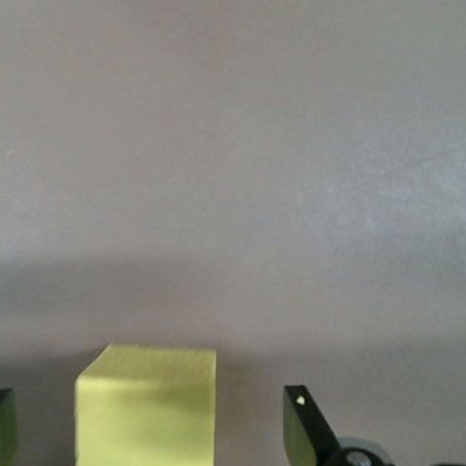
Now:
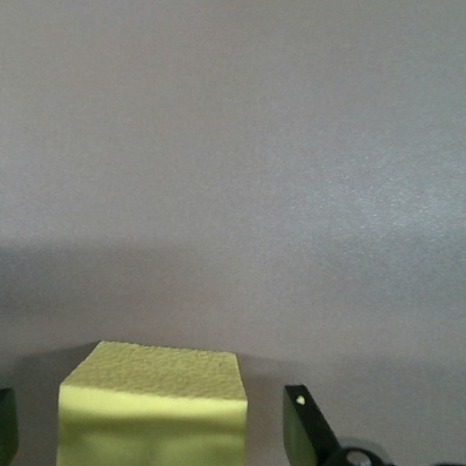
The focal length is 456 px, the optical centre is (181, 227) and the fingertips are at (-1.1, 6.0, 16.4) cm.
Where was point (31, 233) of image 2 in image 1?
[41, 251]
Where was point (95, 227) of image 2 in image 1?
[96, 243]
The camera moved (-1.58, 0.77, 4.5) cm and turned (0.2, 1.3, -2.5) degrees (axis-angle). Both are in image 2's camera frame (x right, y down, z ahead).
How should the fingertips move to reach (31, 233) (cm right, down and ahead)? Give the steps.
Match in image 1: (41, 251)
Lens distortion: small, but the parallax is too slight for a reliable depth
Estimated depth ~ 20.5 cm
Right of the camera = (x - centre x) * depth / focal length = (31 - 181) * 20.5 / 456 = -6.7 cm
Down from the camera = (y - centre y) * depth / focal length = (233 - 227) * 20.5 / 456 = 0.3 cm
Offset = (right, down, depth) - fingertips = (-6.7, 0.3, 20.5) - (-1.1, 6.0, 16.4) = (-5.6, -5.7, 4.1) cm
Is that point where the fingertips would close? no
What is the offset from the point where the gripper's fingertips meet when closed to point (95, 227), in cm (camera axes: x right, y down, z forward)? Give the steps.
Match in image 1: (96, 243)
Lens distortion: small
Corrected for the turn = (96, 243) rotated by (-0.2, -1.3, 2.5) degrees = (85, 241)
Parallax in y = 241 - 227 = 14 px
Pixels from centre = 241 - 227 = 14 px
Depth = (focal length * move down - pixels from centre * move ahead) / parallax = (456 * 0.77 - 14 * 4.5) / 14 = (351.12 - 63) / 14 = 288.12 / 14 = 20.6 cm
Right of the camera = (x - centre x) * depth / focal length = (95 - 181) * 20.6 / 456 = -3.9 cm
Down from the camera = (y - centre y) * depth / focal length = (227 - 227) * 20.6 / 456 = 0.0 cm
Offset = (right, down, depth) - fingertips = (-3.9, 0.0, 20.6) - (-1.1, 6.0, 16.4) = (-2.8, -6.0, 4.2) cm
Is that point where the fingertips would close? no
